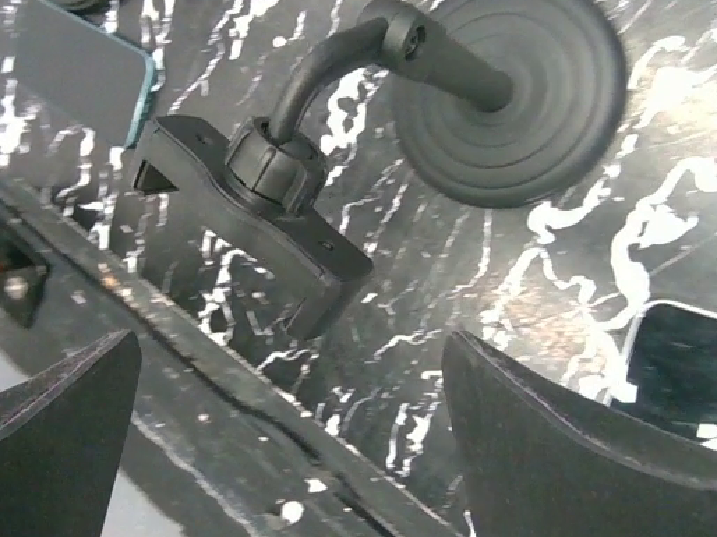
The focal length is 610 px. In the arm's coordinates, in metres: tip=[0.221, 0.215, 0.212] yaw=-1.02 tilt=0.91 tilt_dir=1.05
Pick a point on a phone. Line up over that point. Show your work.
Phone: pixel (88, 73)
Where the gripper would land: (315, 335)
Offset right in the image ≈ -0.296 m
Offset up in the image ≈ 0.132 m
Image right, in the arm's axes = (cos(yaw), sin(yaw)) = (cos(-1.02), sin(-1.02)) = (0.523, -0.852)
Image up, in the arm's axes = (-sin(yaw), cos(yaw)) = (0.852, 0.523)
Move = offset right × image right + offset up × image up = -0.296 × (0.523, -0.852) + 0.132 × (0.852, 0.523) = (-0.042, 0.321) m
Target = tip + move = (0.221, 0.215) + (-0.042, 0.321) = (0.179, 0.536) m
Distance to move = √((-0.042)² + 0.321²) = 0.324 m
Lined up already (within 0.02 m)? 0.324 ≥ 0.02, so no
